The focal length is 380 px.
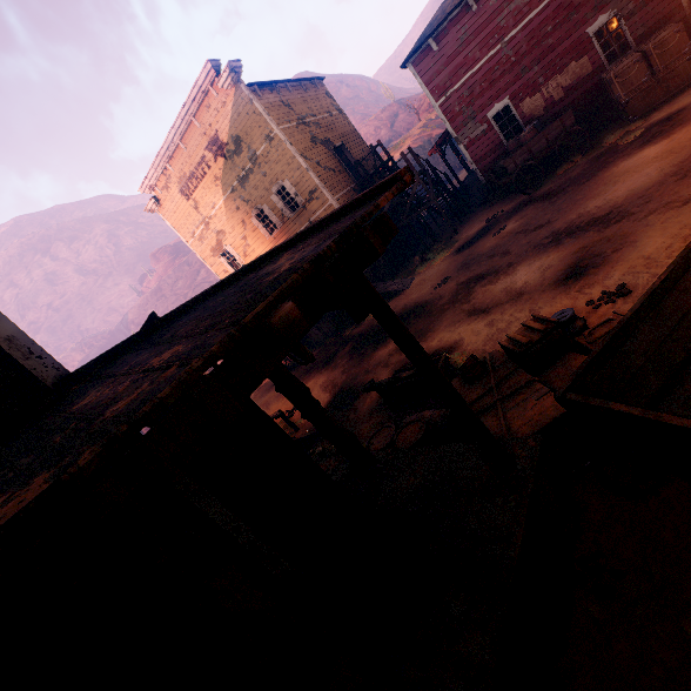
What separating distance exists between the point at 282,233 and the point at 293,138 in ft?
15.5

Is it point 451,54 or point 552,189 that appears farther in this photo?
point 451,54

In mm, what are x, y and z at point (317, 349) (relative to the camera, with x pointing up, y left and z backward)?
(-202, 1357, -18760)

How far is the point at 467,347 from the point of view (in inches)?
331

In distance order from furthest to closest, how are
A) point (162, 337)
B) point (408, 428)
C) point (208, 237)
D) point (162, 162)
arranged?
point (208, 237), point (162, 162), point (408, 428), point (162, 337)

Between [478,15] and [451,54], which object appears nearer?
[478,15]

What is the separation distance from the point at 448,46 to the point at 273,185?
976cm

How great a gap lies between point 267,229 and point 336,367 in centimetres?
1085

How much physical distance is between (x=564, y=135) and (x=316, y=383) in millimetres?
13054

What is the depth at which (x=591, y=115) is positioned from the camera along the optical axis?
48.4 ft

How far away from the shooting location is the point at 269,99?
18245 mm

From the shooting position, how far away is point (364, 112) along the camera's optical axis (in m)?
79.0

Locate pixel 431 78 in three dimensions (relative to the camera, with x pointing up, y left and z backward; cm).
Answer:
(1139, -369, -1596)

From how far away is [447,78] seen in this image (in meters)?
15.8

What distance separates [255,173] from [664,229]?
1776 centimetres

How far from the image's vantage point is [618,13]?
12.9 m

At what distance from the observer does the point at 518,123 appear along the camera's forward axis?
54.4 ft

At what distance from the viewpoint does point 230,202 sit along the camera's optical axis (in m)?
21.1

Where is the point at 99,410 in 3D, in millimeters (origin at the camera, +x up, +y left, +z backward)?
(-290, 1095, -1704)

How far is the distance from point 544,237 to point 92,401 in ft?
36.8

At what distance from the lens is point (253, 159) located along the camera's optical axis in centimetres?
1904

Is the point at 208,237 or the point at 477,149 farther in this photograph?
the point at 208,237

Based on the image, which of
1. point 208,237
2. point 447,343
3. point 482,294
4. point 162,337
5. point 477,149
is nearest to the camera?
point 162,337
